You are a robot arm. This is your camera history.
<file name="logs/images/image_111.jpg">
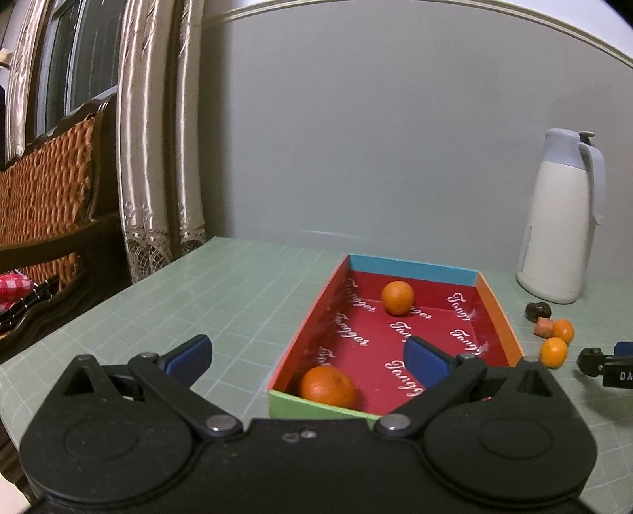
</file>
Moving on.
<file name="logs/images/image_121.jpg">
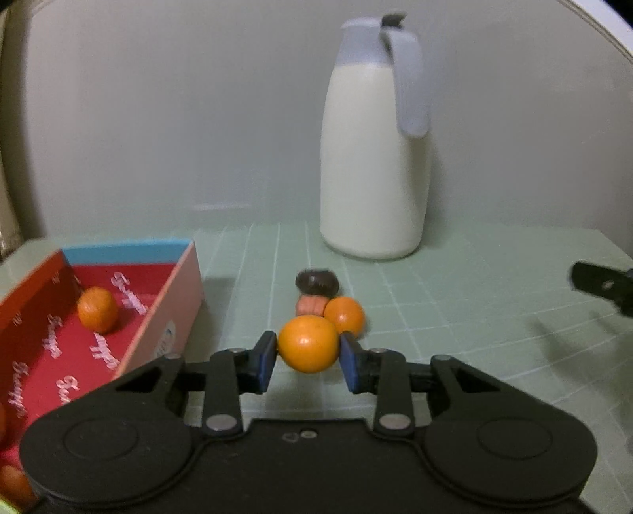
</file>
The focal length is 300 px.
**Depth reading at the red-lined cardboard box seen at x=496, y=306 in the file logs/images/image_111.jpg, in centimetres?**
23.8 centimetres

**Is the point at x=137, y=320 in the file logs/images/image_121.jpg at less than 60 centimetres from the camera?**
yes

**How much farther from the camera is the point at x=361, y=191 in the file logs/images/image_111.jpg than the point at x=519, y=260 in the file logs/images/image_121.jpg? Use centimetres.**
21.8 centimetres

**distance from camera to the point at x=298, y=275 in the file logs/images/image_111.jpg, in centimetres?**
43.7 centimetres

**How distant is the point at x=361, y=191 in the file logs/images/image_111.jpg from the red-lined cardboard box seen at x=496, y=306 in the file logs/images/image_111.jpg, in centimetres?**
36.6 centimetres

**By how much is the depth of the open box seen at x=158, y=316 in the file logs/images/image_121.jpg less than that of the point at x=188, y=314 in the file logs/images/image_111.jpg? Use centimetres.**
17.2 centimetres

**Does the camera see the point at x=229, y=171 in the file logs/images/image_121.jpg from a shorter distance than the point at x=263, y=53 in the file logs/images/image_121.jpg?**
no

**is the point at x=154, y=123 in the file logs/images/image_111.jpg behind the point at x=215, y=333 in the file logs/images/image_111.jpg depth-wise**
yes

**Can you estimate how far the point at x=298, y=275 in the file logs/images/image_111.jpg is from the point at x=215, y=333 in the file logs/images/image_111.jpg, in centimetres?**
17.4 centimetres

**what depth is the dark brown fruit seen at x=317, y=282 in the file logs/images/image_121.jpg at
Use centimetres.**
24.8 centimetres

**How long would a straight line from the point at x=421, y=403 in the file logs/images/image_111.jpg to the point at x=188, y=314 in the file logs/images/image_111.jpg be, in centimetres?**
31.6 centimetres

